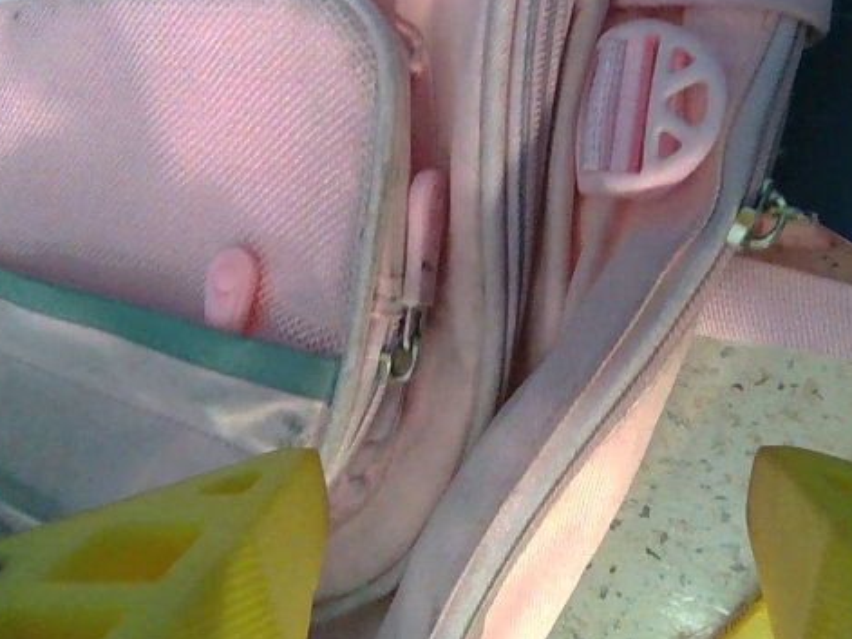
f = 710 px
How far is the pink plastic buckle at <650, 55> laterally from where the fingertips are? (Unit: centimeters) Right by 2.0 cm
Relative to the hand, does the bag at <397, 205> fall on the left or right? Left
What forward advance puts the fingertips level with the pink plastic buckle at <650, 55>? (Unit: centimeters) 5.6 cm
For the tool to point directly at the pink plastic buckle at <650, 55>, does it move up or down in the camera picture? Up
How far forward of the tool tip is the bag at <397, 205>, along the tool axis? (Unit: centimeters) 6.9 cm
